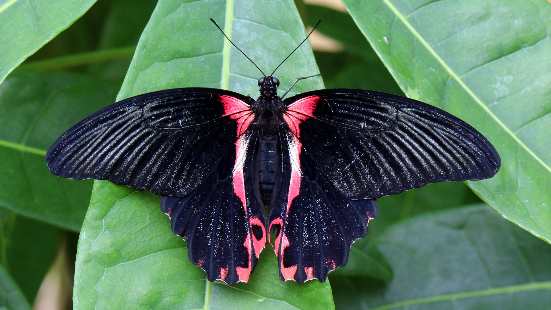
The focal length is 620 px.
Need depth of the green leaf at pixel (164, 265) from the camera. About 177 millimeters.
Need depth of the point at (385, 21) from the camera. About 188 millimeters.
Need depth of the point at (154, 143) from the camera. About 186 millimeters.
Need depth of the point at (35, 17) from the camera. About 182 millimeters.
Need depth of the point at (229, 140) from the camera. About 199 millimeters.
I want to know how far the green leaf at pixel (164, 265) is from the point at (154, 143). It's about 36 millimeters.
